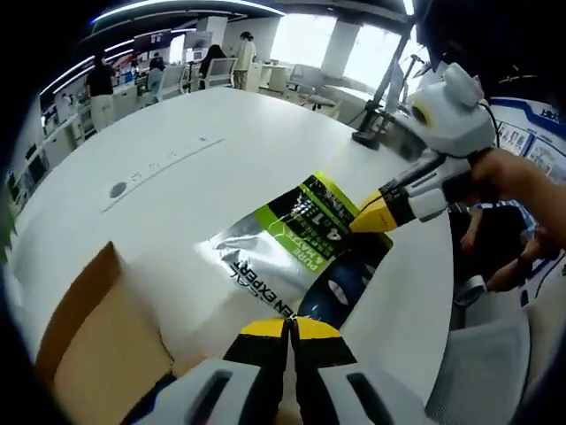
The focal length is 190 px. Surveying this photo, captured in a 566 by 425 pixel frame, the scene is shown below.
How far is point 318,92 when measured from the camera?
82.48 inches

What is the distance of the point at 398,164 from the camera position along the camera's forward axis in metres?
0.494

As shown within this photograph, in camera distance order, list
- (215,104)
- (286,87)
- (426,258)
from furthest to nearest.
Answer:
(286,87) > (215,104) > (426,258)

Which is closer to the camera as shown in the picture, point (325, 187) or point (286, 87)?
point (325, 187)

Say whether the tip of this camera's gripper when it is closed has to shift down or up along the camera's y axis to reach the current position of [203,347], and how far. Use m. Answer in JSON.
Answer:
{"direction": "down", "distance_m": 0.061}

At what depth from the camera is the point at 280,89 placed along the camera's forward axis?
3.310 metres

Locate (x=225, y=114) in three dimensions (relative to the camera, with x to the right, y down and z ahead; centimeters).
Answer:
(-20.2, -35.2, 45.4)

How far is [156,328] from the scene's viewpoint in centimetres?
13.4

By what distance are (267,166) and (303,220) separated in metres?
0.192

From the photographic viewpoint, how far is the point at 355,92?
169.1 cm

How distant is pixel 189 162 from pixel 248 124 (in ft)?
0.720

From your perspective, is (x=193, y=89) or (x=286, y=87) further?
(x=286, y=87)

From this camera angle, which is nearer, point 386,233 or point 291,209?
point 291,209

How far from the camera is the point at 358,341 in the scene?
172 mm

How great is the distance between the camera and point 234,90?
68.1 centimetres

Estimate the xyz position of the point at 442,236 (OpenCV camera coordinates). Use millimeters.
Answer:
(349, 12, 328)

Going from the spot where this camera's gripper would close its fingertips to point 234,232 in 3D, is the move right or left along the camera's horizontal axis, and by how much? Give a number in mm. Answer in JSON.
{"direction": "left", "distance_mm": 43}

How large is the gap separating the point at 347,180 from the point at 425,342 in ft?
1.050

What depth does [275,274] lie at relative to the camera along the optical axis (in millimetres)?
141

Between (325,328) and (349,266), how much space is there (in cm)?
9.2

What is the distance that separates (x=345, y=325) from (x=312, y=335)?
12.2 cm

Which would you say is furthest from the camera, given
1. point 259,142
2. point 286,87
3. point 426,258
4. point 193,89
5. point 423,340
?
point 286,87

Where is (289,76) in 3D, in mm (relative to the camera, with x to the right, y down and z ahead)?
(-54, -3355, 3001)

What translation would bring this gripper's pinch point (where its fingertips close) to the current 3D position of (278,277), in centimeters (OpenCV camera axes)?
(-0.8, -1.5, 1.7)

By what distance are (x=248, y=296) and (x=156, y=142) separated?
420 mm

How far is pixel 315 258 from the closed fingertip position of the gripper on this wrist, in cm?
5.1

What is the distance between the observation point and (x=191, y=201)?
0.783ft
